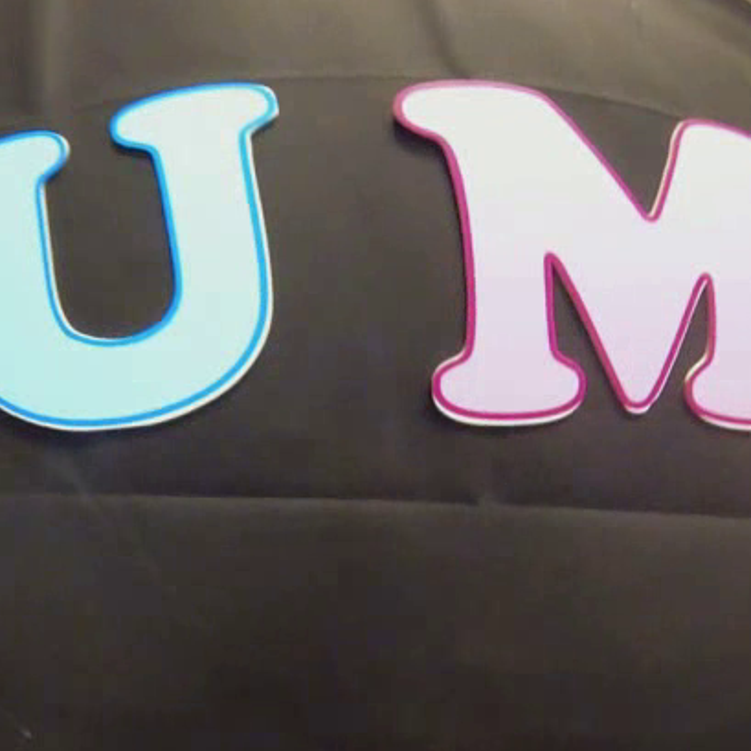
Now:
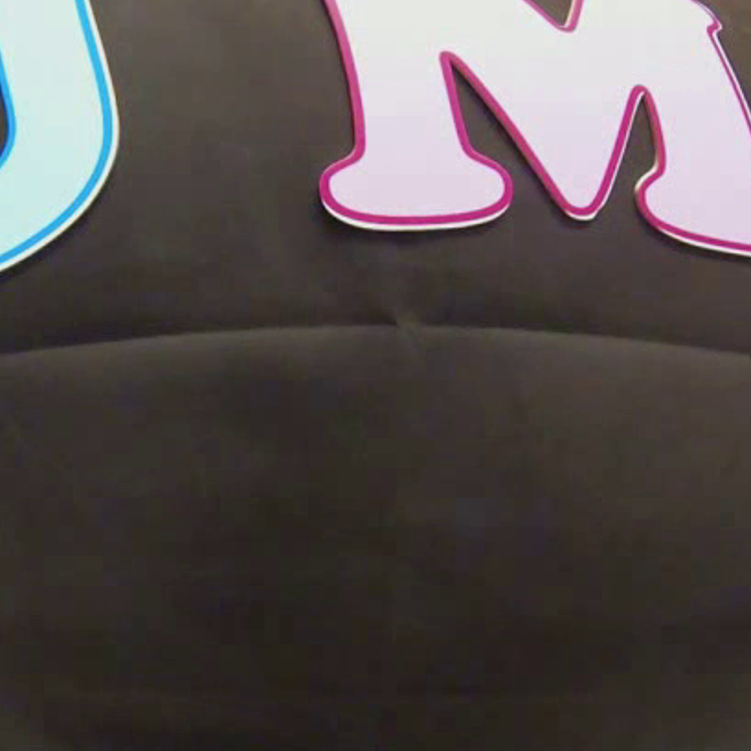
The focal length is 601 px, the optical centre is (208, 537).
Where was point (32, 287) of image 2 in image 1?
[179, 441]
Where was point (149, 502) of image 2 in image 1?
[253, 629]
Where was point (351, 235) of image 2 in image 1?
[453, 427]
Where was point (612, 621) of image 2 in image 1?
[627, 745]
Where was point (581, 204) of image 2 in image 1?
[638, 399]
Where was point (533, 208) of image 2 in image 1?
[599, 403]
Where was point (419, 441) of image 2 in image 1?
[484, 596]
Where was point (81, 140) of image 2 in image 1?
[239, 313]
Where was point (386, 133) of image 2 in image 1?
[491, 336]
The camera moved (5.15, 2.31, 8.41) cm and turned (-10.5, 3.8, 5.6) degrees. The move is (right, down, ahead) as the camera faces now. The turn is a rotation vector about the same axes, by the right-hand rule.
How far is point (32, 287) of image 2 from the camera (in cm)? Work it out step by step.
Match in image 1: (179, 441)
Lens distortion: too large to triangulate
Estimated depth ≈ 35.4 cm
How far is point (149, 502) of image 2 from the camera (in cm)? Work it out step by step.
Match in image 1: (253, 629)
Lens distortion: too large to triangulate
Estimated depth ≈ 43.7 cm
